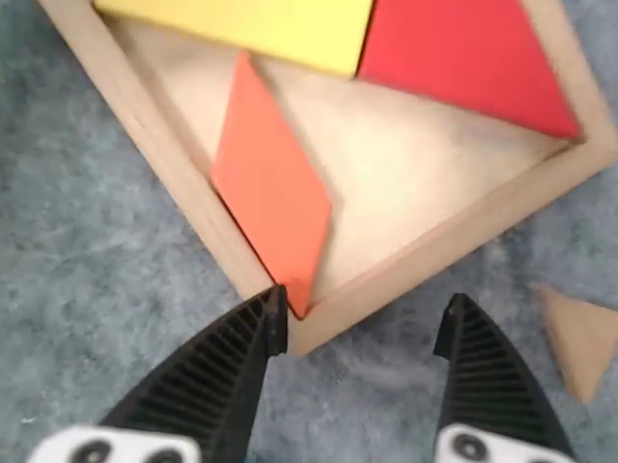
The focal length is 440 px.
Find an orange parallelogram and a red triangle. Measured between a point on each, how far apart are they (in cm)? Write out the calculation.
Orange parallelogram: at (272, 183), depth: about 12.7 cm
Red triangle: at (463, 57), depth: about 12.4 cm
Gap in the image plane: about 6.5 cm
Depth gap = 12.7 - 12.4 = 0.3 cm
Distance = sqrt(gap in the image plane^2 + depth gap^2) = sqrt(6.5^2 + 0.3^2) = 6.5 cm
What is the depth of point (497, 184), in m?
0.137
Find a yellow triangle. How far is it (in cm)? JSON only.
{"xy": [250, 25], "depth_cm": 11.9}
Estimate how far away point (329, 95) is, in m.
0.130
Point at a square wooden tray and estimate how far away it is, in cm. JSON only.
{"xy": [463, 232], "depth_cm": 13.2}
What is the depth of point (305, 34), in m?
0.121
